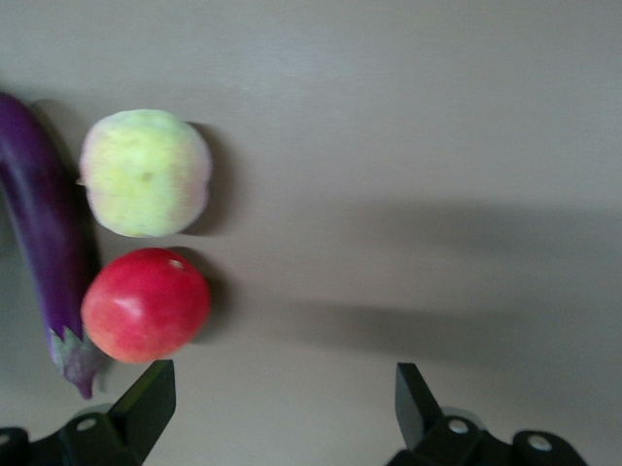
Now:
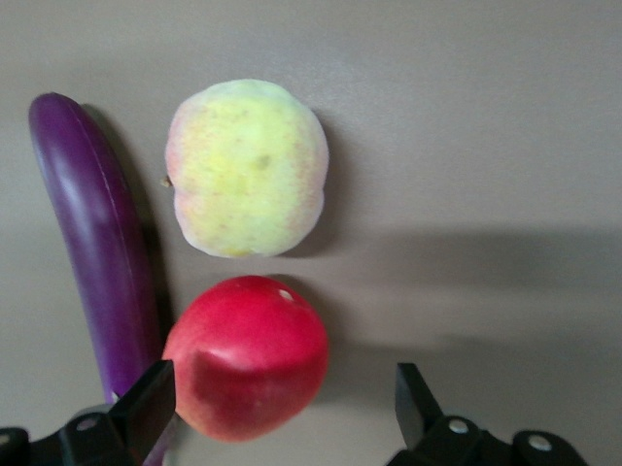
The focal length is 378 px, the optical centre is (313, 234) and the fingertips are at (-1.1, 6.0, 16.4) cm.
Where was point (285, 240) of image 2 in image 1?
[169, 227]
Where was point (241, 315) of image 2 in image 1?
[138, 277]
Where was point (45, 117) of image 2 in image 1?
out of view
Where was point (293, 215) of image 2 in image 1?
[172, 211]
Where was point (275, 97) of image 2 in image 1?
[160, 129]
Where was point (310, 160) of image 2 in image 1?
[184, 175]
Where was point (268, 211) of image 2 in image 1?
[152, 208]
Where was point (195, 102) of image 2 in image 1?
[102, 128]
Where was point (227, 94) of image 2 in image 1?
[125, 125]
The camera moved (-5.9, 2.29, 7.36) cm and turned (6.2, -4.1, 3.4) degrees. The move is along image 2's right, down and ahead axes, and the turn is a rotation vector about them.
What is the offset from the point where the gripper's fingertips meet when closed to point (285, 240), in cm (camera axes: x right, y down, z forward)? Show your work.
In image 1: (169, 227)
Lens distortion: small
Without the rotation = (169, 227) rotated by (-6.2, 4.1, -3.4) degrees = (200, 275)
Shift in x = 200 - 285 = -85 px
Pixels from centre = 200 - 313 = -113 px
Depth = (focal length × move right - pixels from centre × move ahead) / shift = (378 × (-5.9) - (-113) × 7.36) / (-85) = (-2230.2 - (-831.68)) / (-85) = -1398.52 / (-85) = 16.5 cm
Right of the camera = (x - centre x) × depth / focal length = (285 - 313) × 16.5 / 378 = -1.2 cm
Down from the camera = (y - centre y) × depth / focal length = (240 - 234) × 16.5 / 378 = 0.3 cm
Offset = (right, down, depth) - fingertips = (-1.2, 0.3, 16.5) - (-1.1, 6.0, 16.4) = (-0.1, -5.7, 0.1) cm
Would the fingertips close on that exact spot? no
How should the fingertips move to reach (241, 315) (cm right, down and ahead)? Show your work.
In image 1: (138, 277)
Lens distortion: small
Without the rotation = (138, 277) rotated by (-6.2, 4.1, -3.4) degrees = (171, 327)
Shift in x = 171 - 241 = -70 px
Pixels from centre = 171 - 313 = -142 px
Depth = (focal length × move right - pixels from centre × move ahead) / shift = (378 × (-5.9) - (-142) × 7.36) / (-70) = (-2230.2 - (-1045.12)) / (-70) = -1185.08 / (-70) = 16.9 cm
Right of the camera = (x - centre x) × depth / focal length = (241 - 313) × 16.9 / 378 = -3.2 cm
Down from the camera = (y - centre y) × depth / focal length = (315 - 234) × 16.9 / 378 = 3.6 cm
Offset = (right, down, depth) - fingertips = (-3.2, 3.6, 16.9) - (-1.1, 6.0, 16.4) = (-2.1, -2.4, 0.5) cm
Would the fingertips close on that exact spot? no
